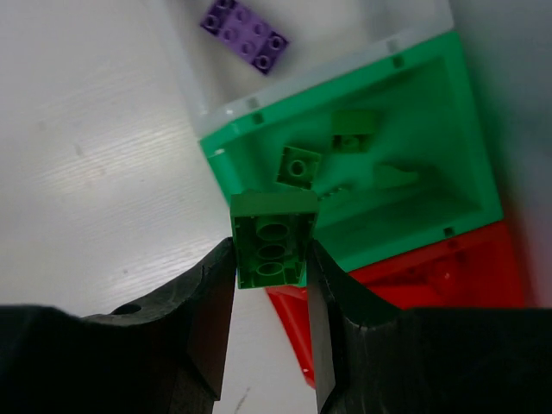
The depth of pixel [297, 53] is 26.8 centimeters.
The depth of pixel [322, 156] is 28.7 centimeters.
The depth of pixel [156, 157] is 29.8 centimeters.
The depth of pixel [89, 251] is 32.5 centimeters.
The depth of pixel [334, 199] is 29.3 centimeters.
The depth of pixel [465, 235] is 22.0 centimeters.
